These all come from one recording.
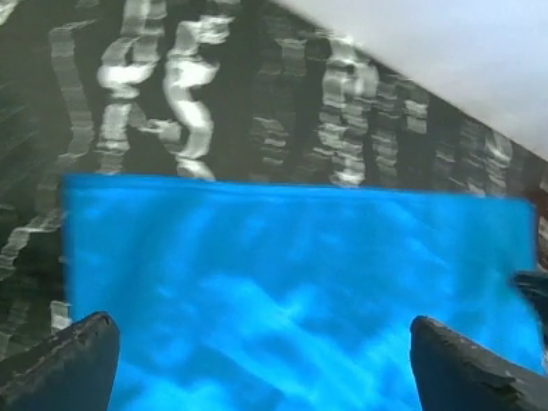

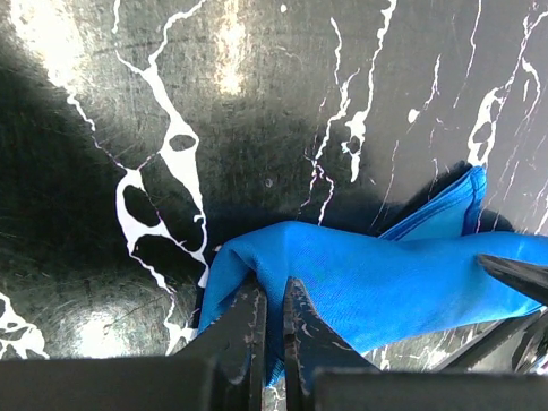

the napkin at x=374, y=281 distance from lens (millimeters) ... 167
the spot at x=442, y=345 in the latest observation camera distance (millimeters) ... 306
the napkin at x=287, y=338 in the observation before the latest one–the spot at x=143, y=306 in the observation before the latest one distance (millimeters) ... 103
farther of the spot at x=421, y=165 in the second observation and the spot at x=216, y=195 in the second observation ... spot at x=421, y=165 in the second observation
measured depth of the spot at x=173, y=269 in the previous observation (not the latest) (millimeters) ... 305
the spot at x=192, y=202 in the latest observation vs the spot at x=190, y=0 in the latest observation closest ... spot at x=190, y=0 in the latest observation
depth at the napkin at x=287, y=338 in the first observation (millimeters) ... 347
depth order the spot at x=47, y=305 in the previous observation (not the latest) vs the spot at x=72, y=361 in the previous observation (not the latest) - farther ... spot at x=47, y=305 in the previous observation (not the latest)
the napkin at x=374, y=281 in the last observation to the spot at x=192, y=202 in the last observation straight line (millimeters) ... 80
